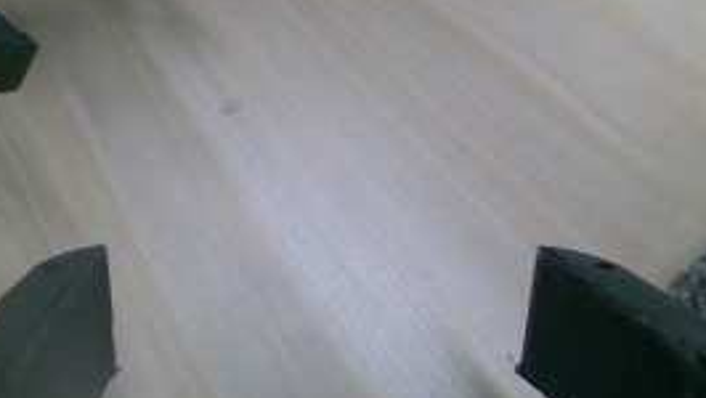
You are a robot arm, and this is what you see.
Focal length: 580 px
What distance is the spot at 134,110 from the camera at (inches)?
6.8 inches

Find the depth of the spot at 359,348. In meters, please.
0.131 meters

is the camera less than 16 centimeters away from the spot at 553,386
yes

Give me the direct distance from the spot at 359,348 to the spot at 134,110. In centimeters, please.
10.2 centimeters

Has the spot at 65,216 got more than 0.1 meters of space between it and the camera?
yes

